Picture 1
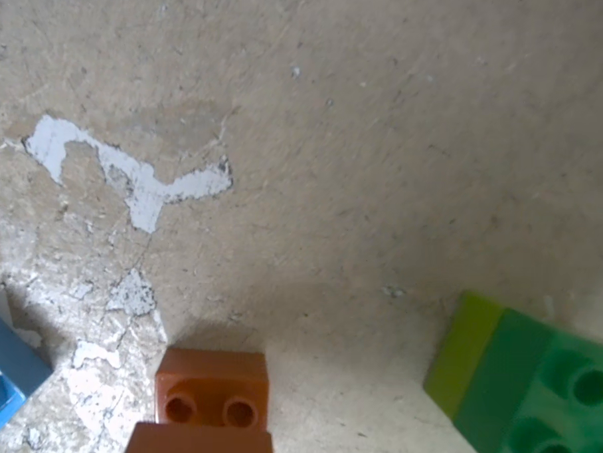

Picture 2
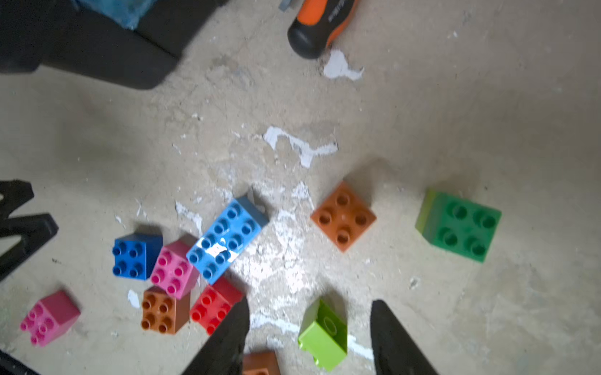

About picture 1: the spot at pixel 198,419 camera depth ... 11.8 centimeters
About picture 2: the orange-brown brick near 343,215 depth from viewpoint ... 15.9 centimeters
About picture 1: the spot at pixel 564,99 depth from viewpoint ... 14.4 centimeters
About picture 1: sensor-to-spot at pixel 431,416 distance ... 14.7 centimeters
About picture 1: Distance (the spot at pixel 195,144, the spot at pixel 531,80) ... 9.0 centimeters
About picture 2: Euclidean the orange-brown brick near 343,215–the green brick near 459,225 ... 7.0 centimeters
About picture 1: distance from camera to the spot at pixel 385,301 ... 14.2 centimeters
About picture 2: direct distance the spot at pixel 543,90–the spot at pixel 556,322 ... 15.6 centimeters
